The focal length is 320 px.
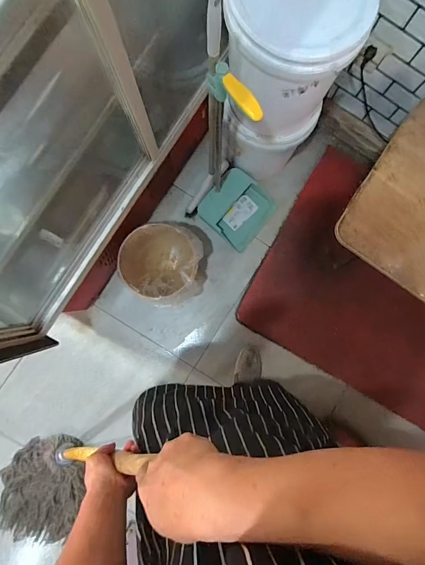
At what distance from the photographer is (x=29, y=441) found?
1308 mm

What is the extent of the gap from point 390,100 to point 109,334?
1.375 metres

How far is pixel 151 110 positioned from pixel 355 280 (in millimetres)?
1078

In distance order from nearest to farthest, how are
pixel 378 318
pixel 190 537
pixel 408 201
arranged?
pixel 190 537
pixel 408 201
pixel 378 318

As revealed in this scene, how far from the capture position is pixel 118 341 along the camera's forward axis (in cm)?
135.4

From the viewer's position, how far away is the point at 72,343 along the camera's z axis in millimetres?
1351

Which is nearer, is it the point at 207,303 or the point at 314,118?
the point at 314,118

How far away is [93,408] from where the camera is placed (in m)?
1.340

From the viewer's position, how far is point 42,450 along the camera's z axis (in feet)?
4.223

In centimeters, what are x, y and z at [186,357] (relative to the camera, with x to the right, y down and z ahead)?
(-9.9, 30.9, 134.7)

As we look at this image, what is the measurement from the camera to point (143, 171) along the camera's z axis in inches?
38.82

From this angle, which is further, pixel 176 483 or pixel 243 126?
pixel 243 126

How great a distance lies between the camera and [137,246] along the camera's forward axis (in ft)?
3.746

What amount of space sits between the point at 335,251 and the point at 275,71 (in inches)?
34.33

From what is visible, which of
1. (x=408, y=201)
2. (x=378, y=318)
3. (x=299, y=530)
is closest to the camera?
(x=299, y=530)

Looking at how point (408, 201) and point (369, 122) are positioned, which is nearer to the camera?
point (408, 201)

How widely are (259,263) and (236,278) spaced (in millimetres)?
121

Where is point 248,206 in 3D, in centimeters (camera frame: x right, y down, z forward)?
(15.9, -32.7, 137.5)

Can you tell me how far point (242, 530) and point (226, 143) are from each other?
1204 millimetres

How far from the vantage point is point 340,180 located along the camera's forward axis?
1.376 meters

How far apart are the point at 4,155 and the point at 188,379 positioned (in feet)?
3.137

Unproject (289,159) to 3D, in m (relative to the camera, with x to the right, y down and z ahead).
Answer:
(0.331, -0.523, 1.339)

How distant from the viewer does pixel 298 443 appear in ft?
1.716
